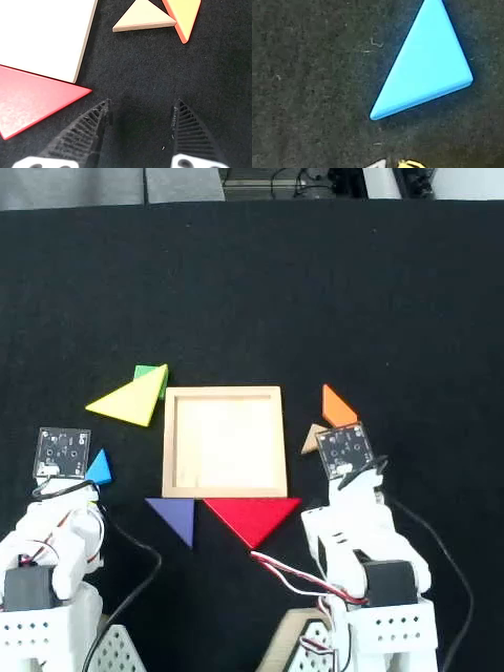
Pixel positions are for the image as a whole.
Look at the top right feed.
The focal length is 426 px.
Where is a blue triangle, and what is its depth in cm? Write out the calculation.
Location: (425, 61)
Edges: (399, 50), (470, 84)
Apparent size = sqrt((470 - 399)^2 + (84 - 50)^2) = 79 px
Real size ≈ 2.4 cm
Distance = focal length * real size / apparent size = 426 * 2.4 / 79 = 12.9 cm
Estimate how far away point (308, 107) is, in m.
0.140
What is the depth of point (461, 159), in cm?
13.5
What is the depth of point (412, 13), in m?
0.141
